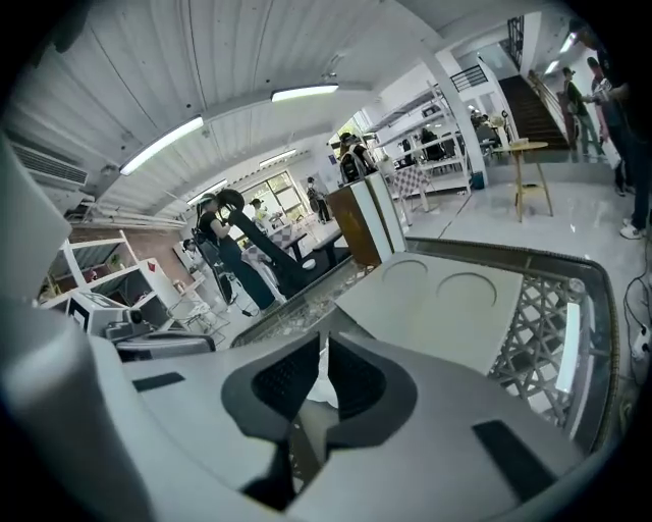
### Quick one: depth of the point at (317, 120) (mm)? Tell me briefly.
The point at (317, 120) sits about 3248 mm away.

### How far is the point at (198, 162) from where the picture was taken (mm)? Tell me briefly.
Estimated at 2370 mm.

### From the camera, how far is the point at (387, 206) (mm)? Tell me briefly.
Close to 337 mm.

